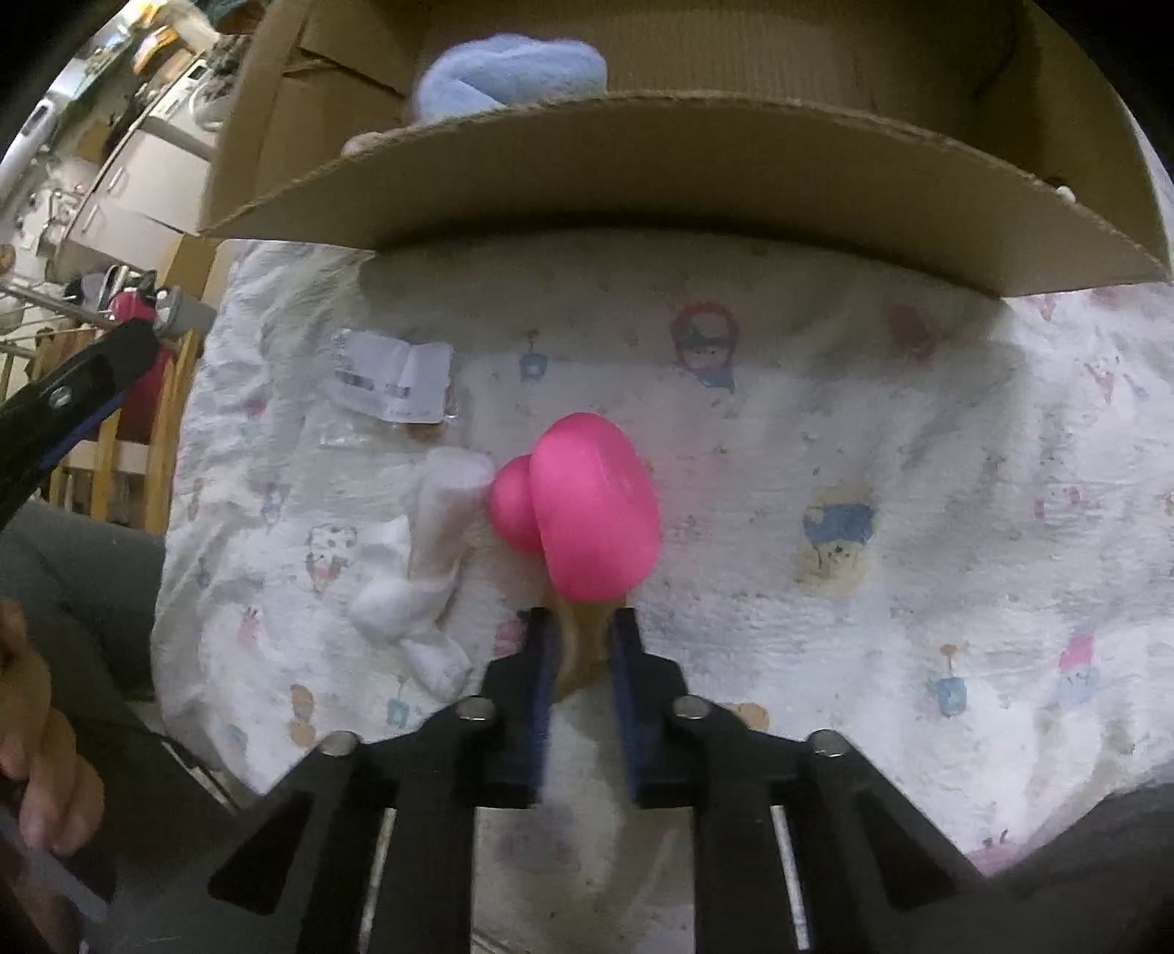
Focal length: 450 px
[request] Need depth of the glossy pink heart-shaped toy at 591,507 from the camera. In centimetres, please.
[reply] Around 9.6 centimetres.
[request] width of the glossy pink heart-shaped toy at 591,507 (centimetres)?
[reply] Just about 3.9 centimetres.
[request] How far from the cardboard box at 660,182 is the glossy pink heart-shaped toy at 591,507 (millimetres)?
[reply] Close to 84 millimetres.
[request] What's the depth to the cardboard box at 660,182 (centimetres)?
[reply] Depth: 9.1 centimetres.
